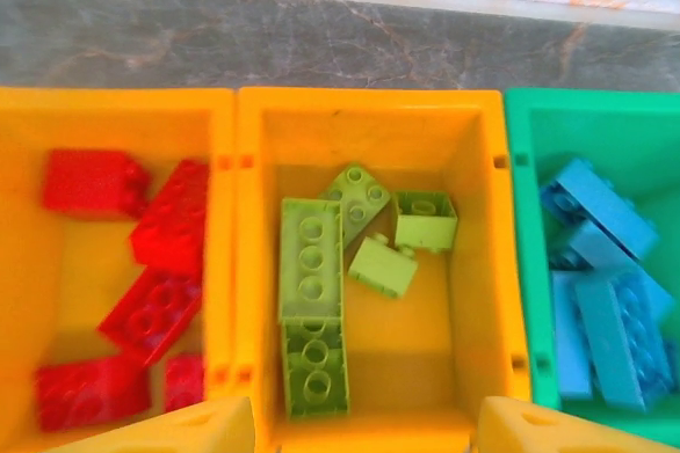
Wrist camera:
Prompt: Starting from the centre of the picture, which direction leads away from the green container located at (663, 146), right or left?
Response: left

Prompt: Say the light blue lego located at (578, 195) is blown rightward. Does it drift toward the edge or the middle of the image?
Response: the edge

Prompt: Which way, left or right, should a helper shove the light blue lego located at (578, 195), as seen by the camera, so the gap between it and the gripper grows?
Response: right

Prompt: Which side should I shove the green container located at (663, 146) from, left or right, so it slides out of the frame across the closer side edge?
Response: left

